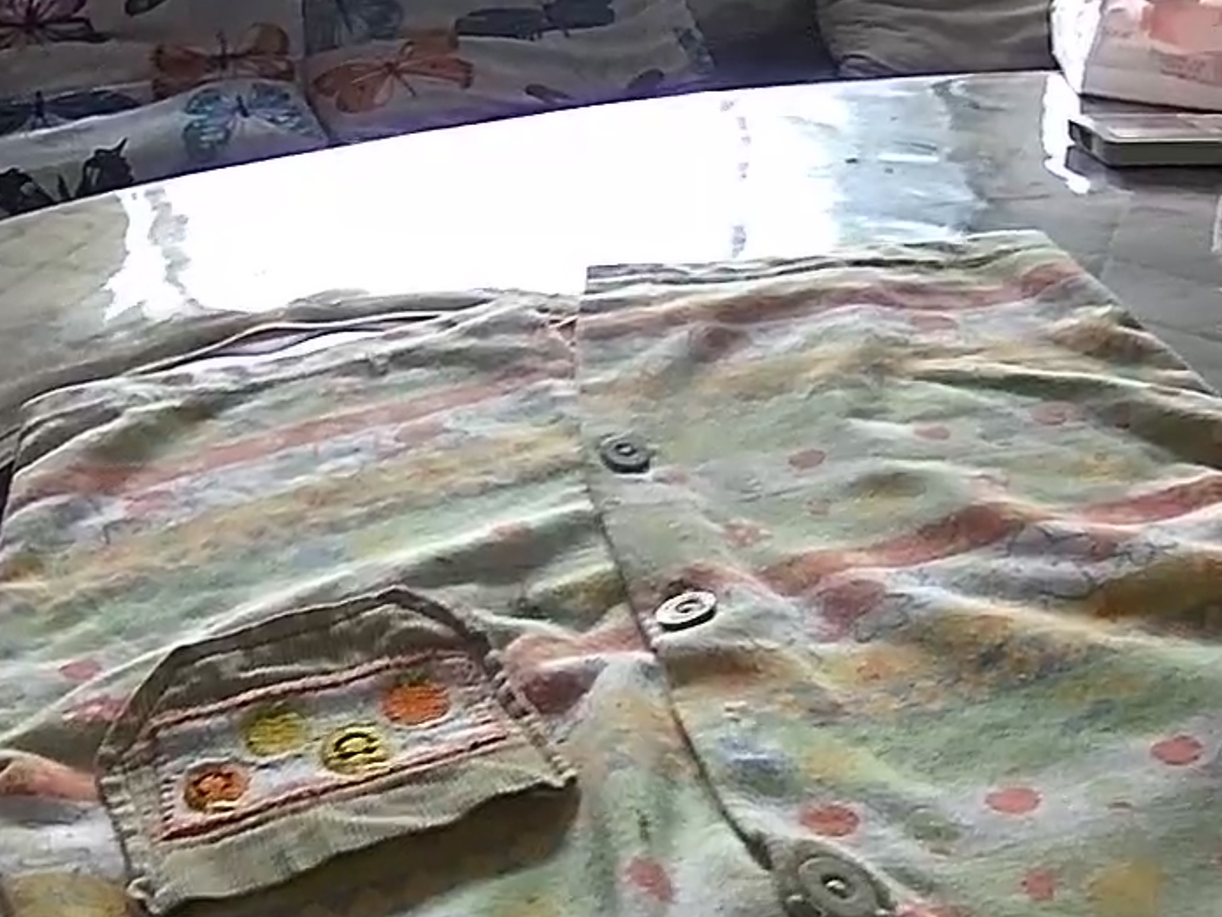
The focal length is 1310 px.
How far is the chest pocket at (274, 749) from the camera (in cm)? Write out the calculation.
Real span ≈ 8.4 cm
Endpoints: (105, 806), (503, 673)
Apparent span = √((503 − 105)² + (806 − 673)²) = 420 px
Distance = focal length × real span ÷ apparent span = 1310 × 8.4 ÷ 420 = 26.2 cm
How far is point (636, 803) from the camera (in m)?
0.212
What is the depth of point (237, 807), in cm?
23.4
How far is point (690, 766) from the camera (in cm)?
23.1
